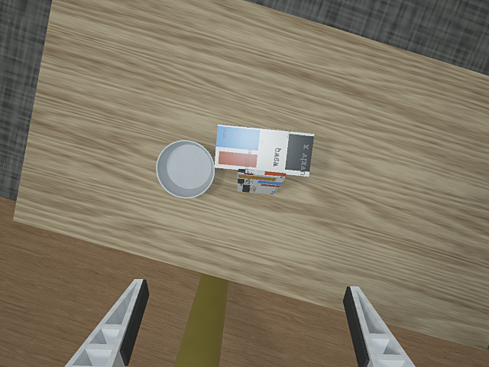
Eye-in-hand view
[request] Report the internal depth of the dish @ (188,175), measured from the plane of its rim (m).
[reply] 0.026 metres
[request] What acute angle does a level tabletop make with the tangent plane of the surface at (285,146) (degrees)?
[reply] 0 deg
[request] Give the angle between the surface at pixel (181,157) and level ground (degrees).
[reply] 0 deg
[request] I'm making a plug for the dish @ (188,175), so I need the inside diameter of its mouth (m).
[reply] 0.070 metres
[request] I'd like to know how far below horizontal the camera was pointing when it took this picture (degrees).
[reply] 80 deg
